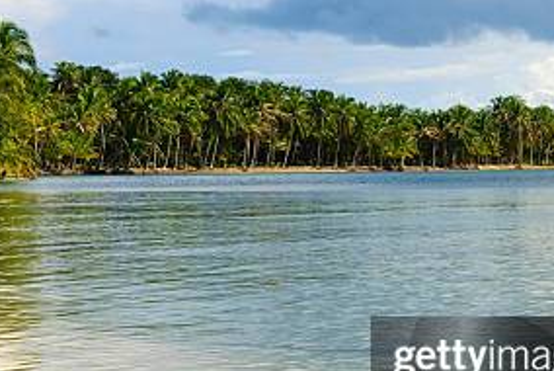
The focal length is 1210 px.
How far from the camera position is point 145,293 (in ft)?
55.2

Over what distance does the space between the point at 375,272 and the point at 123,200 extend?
38.4 meters

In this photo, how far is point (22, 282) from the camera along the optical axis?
60.8 ft

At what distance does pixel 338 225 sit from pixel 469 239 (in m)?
6.59

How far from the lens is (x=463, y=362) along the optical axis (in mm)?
11751

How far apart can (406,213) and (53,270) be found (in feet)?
83.9

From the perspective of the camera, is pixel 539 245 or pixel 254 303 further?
pixel 539 245

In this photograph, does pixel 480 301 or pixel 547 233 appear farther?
pixel 547 233

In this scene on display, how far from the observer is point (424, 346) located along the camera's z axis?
516 inches

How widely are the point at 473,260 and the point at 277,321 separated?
9.85 m

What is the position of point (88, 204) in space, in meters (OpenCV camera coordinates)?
(-8.20, 0.81, 52.84)

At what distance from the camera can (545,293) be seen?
56.5 ft

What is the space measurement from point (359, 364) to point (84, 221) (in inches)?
1065

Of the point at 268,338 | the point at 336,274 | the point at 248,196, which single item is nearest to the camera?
the point at 268,338

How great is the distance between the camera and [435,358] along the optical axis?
12.2m

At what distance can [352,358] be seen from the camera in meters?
11.4

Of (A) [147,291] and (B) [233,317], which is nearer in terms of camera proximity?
(B) [233,317]

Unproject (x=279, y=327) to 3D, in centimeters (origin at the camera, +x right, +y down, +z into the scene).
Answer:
(3, 159, 1361)

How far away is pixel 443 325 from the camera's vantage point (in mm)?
14204

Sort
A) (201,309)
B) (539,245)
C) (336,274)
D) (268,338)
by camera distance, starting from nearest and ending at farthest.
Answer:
(268,338) → (201,309) → (336,274) → (539,245)

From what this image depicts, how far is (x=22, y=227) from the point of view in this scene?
109ft

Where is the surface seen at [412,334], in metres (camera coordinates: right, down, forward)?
(1.53, 1.69, 13.69)

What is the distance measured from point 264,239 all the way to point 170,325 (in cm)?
1558
